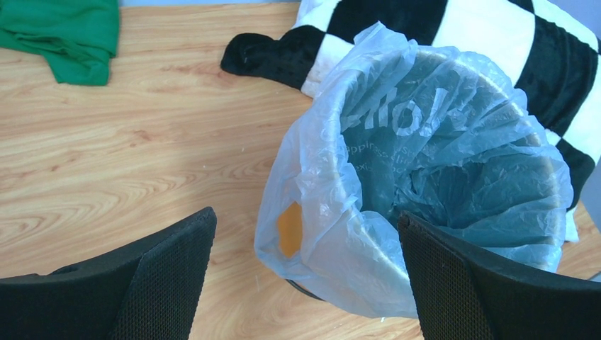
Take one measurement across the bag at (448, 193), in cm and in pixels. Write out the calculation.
Real size ≈ 24.5 cm
Edge pixels: (282, 141), (565, 231)
Size in pixels = √((565 − 282)² + (231 − 141)²) = 297 px
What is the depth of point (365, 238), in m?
0.197
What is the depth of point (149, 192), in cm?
41.9
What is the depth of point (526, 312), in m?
0.060
